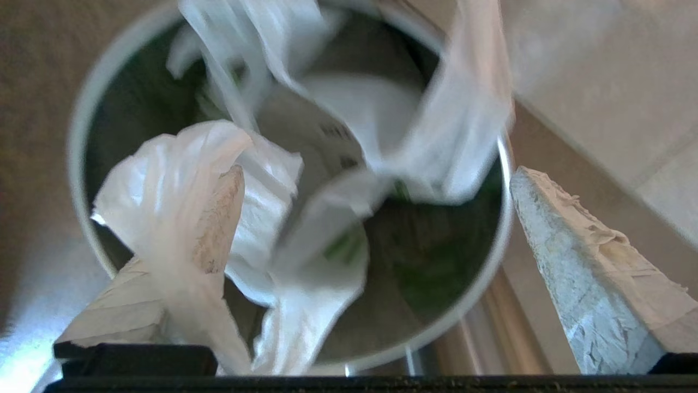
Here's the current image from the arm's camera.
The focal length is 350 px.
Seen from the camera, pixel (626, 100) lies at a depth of 46 cm.
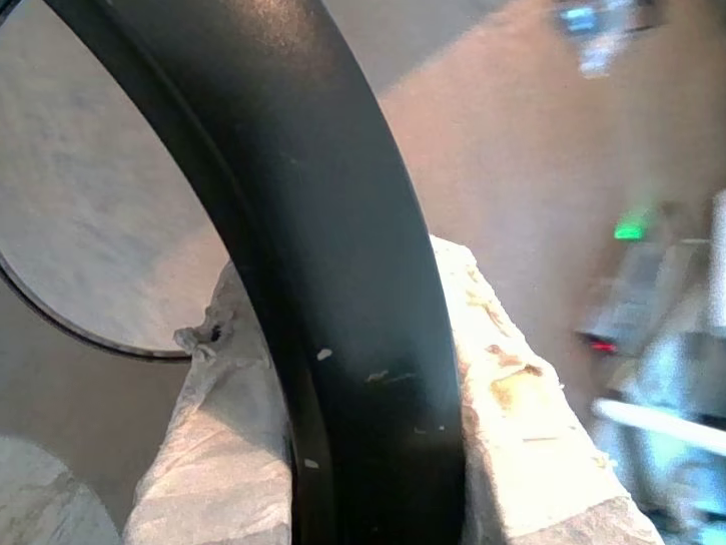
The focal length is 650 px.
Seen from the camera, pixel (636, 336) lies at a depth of 152 cm.
